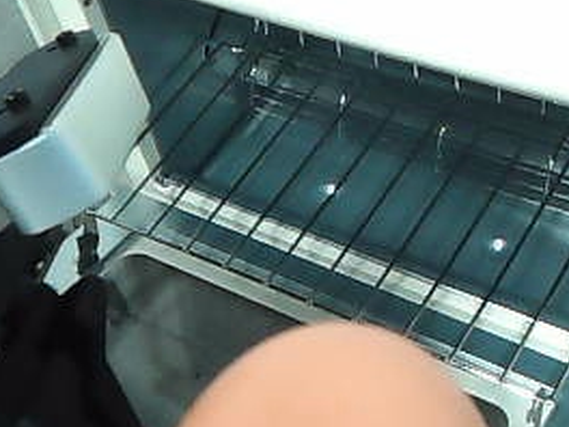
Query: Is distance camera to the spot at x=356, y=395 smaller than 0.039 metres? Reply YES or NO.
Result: NO
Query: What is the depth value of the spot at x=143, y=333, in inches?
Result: 20.8 inches
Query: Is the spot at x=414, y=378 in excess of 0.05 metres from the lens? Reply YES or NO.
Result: YES
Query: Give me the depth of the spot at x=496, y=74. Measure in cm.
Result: 32.6 centimetres
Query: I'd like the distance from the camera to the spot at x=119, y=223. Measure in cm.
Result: 55.4 centimetres
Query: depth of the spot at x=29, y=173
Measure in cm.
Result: 24.4 centimetres
